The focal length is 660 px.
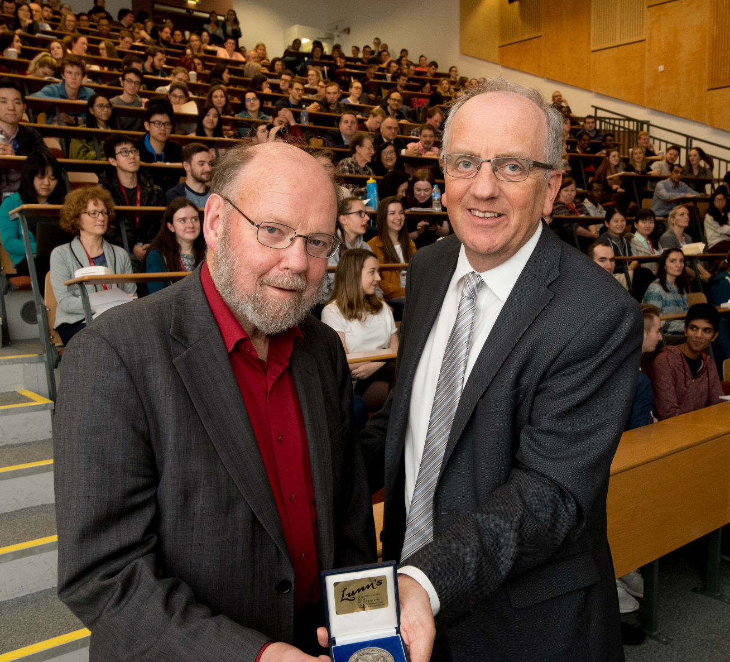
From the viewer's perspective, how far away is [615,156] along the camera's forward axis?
29.6ft

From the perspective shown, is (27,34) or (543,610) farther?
(27,34)

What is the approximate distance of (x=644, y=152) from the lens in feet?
31.3

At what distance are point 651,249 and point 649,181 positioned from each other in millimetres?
3170

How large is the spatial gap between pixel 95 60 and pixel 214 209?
907cm

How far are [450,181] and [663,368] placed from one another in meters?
2.80

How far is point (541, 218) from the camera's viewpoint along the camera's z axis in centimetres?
117

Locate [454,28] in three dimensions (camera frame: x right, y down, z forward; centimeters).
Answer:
(201, -676, 1491)

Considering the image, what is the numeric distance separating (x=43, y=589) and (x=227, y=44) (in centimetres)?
1123

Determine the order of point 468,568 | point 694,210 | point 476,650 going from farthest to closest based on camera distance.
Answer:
1. point 694,210
2. point 476,650
3. point 468,568

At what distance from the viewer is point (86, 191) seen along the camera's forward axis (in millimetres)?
3613

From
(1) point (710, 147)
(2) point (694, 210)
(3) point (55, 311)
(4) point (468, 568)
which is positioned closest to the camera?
(4) point (468, 568)

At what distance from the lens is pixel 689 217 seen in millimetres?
8190

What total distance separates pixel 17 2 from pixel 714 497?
11.5 m

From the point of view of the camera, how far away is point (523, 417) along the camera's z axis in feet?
3.48

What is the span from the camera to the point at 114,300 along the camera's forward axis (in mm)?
3131

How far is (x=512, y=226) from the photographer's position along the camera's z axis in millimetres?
1124

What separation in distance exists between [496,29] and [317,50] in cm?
386

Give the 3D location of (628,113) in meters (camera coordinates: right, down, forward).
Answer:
(4.81, -3.97, 12.01)

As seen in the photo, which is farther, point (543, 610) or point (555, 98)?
point (555, 98)

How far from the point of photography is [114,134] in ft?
16.0

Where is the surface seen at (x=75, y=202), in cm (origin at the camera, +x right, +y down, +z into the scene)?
(-154, -68, 360)

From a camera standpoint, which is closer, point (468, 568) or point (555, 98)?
point (468, 568)
